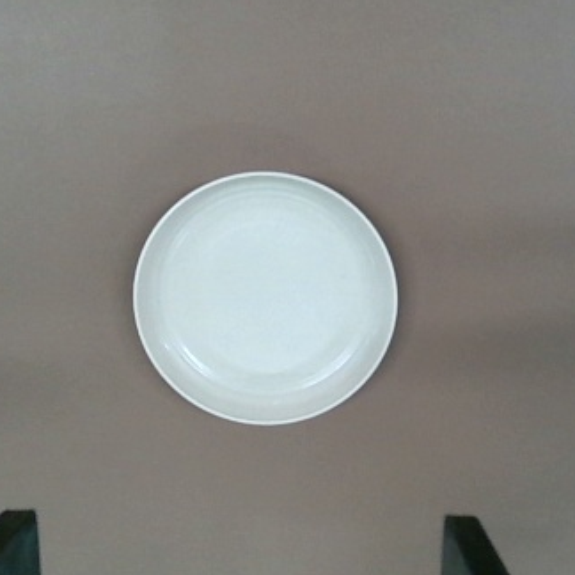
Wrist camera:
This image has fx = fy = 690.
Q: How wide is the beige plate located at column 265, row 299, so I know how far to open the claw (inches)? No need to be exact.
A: Around 8 inches, I'd say.
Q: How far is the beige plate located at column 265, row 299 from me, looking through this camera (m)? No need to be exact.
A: The camera is 0.54 meters from the beige plate located at column 265, row 299.
